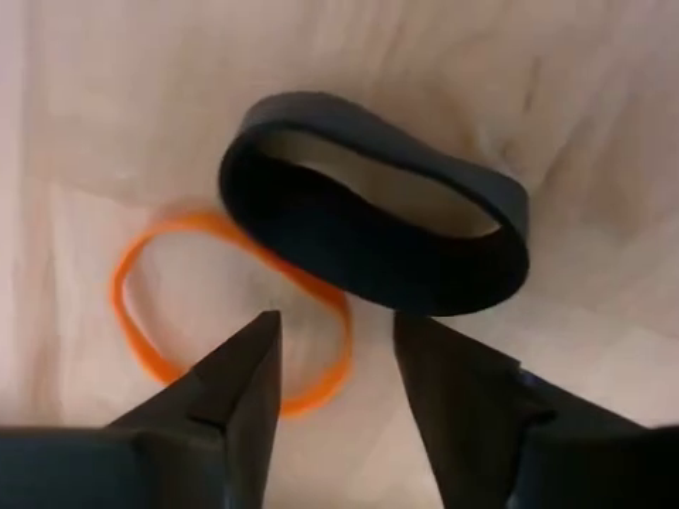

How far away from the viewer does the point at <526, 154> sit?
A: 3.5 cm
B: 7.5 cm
B
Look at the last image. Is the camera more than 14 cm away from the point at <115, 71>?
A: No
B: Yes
A
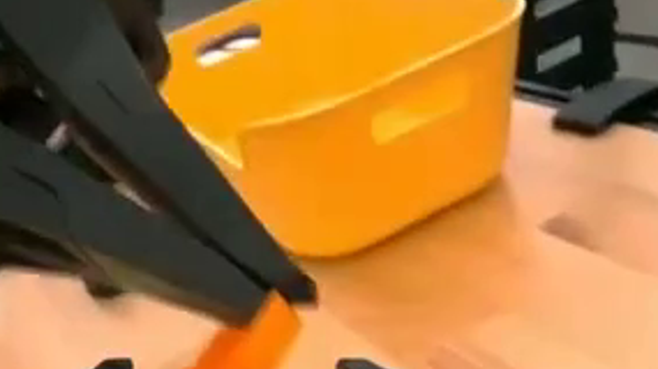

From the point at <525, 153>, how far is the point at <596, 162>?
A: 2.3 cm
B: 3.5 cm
B
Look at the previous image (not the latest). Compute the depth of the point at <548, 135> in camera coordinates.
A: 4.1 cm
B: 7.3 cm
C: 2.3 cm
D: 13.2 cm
B
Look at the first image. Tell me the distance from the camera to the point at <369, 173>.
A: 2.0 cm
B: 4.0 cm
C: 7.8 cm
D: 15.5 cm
C
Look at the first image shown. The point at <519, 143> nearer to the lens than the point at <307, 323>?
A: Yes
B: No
A
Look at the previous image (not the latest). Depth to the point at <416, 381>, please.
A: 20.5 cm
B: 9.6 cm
B
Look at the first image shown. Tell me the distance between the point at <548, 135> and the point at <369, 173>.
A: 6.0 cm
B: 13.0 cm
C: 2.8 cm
C
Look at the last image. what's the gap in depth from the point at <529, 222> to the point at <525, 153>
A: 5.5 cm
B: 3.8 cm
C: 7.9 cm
A
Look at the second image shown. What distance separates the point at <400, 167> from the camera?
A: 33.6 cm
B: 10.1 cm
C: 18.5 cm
A
